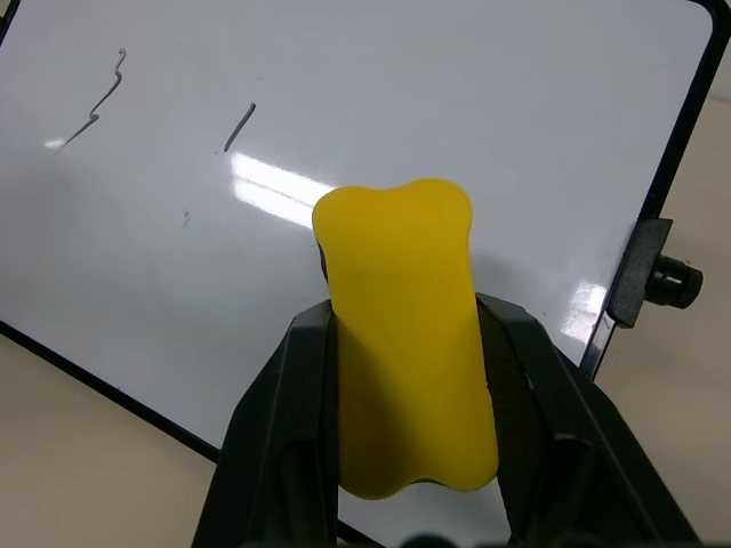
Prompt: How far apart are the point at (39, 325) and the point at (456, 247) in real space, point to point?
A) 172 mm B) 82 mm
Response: A) 172 mm

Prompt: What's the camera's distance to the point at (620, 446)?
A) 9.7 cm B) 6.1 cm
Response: B) 6.1 cm

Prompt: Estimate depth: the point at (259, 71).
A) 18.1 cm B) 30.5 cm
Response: A) 18.1 cm

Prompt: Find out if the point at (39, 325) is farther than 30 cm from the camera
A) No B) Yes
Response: A) No

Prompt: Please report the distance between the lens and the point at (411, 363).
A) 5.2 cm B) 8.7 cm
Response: B) 8.7 cm

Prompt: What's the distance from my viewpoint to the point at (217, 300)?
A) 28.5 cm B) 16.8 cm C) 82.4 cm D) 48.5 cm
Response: B) 16.8 cm

